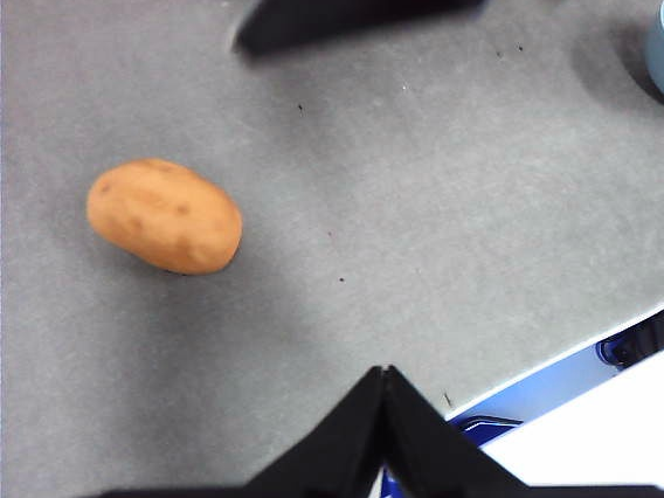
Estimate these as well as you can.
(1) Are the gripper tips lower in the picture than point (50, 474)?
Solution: no
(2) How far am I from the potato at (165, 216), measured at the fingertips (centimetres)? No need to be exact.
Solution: 23
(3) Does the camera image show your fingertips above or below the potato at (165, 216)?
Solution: below
